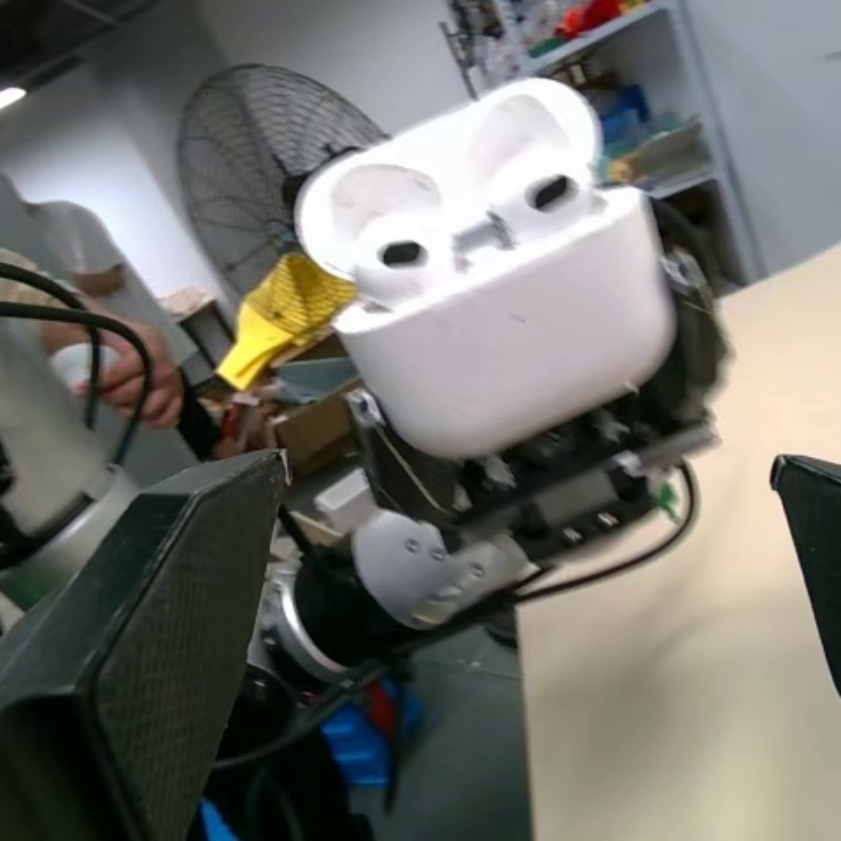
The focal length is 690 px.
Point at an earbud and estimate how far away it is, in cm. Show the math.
Location: (405, 254)
Edges: (356, 280), (444, 233)
Size in pixels = √((444 − 356)² + (280 − 233)²) = 100 px
Real size ≈ 1.6 cm
Distance = focal length × real size / size in pixels = 690 × 1.6 / 100 = 11.0 cm
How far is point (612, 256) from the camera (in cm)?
10.3
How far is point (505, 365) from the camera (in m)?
0.11
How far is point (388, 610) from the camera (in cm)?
29.1
